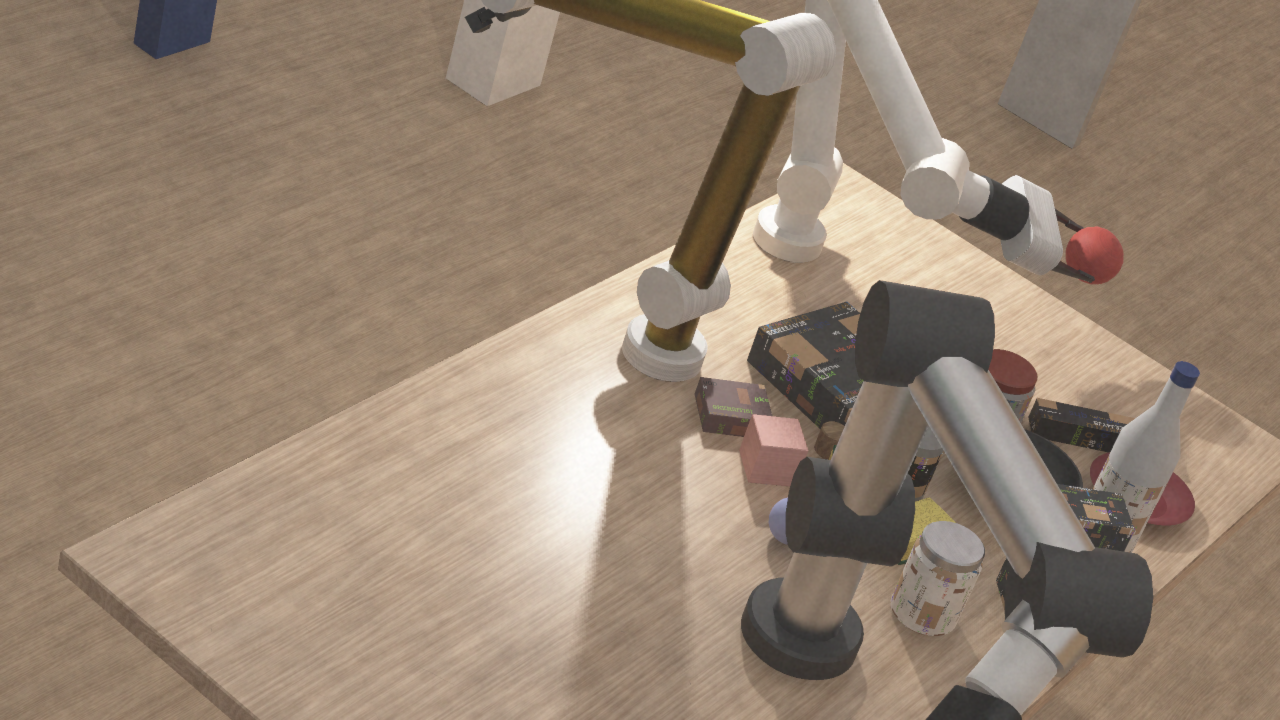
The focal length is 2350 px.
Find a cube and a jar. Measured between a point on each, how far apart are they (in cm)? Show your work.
Cube: at (772, 449), depth ≈ 282.2 cm
Jar: at (938, 578), depth ≈ 265.2 cm
Offset in the image plane ≈ 22.6 cm
Depth offset = 282.2 − 265.2 = 17.0 cm
Straight-line distance = √(offset in the image plane² + depth offset²) = √(22.6² + 17.0²) = 28.3 cm
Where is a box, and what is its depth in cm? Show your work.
Position in the image: (729, 405)
Opposite edges: (697, 403), (771, 413)
Apparent size = √((771 − 697)² + (413 − 403)²) = 75 px
Actual size ≈ 9.3 cm
Distance from the camera = focal length × actual size ÷ apparent size = 2350 × 9.3 ÷ 75 = 291.4 cm
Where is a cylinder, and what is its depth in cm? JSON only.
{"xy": [828, 438], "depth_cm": 291.0}
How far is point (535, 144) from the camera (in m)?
5.047
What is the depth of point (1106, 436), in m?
3.081
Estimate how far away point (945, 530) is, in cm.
268.3
